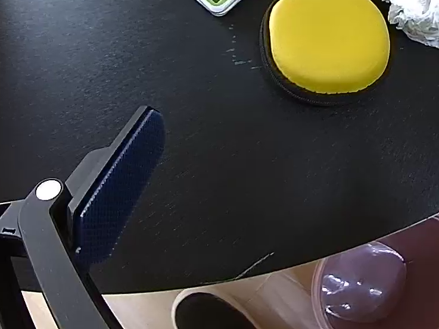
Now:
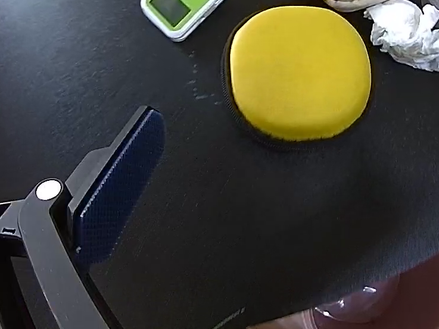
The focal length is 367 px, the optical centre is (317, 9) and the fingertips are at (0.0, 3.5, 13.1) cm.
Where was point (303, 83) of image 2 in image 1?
[332, 47]
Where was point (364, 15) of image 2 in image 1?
out of view
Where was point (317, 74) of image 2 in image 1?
[345, 40]
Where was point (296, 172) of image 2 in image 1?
[324, 127]
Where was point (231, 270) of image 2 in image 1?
[262, 216]
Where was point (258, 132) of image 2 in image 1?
[294, 87]
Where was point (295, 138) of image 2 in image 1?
[325, 92]
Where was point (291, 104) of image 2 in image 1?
[323, 64]
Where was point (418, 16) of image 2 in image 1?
out of view
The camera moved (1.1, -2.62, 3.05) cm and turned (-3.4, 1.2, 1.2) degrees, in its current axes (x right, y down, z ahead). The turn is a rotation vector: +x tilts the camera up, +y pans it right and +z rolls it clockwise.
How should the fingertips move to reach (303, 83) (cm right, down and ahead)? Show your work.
In image 1: (332, 47)
Lens distortion: small
Without the rotation = (332, 47) rotated by (3.4, -1.2, -1.2) degrees = (325, 25)
Shift in y = 25 - 83 = -58 px
Pixels from centre = 25 - 9 = 16 px
Depth = (focal length * move down - pixels from centre * move ahead) / shift = (367 * (-2.62) - 16 * 3.05) / (-58) = (-961.54 - 48.8) / (-58) = -1010.34 / (-58) = 17.4 cm
Right of the camera = (x - centre x) * depth / focal length = (303 - 317) * 17.4 / 367 = -0.7 cm
Down from the camera = (y - centre y) * depth / focal length = (83 - 9) * 17.4 / 367 = 3.5 cm
Offset = (right, down, depth) - fingertips = (-0.7, 3.5, 17.4) - (0.0, 3.5, 13.1) = (-0.7, 0.0, 4.3) cm
Between the fingers? no
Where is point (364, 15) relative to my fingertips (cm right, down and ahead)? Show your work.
In image 1: out of view, so can't triangulate
Depth by eye ≈ 21.7 cm
Right of the camera = (x - centre x) * depth / focal length = (364 - 317) * 21.7 / 367 = 2.8 cm
Down from the camera = (y - centre y) * depth / focal length = (15 - 9) * 21.7 / 367 = 0.4 cm
Offset = (right, down, depth) - fingertips = (2.8, 0.4, 21.7) - (0.0, 3.5, 13.1) = (2.8, -3.1, 8.6) cm
Between the fingers? no
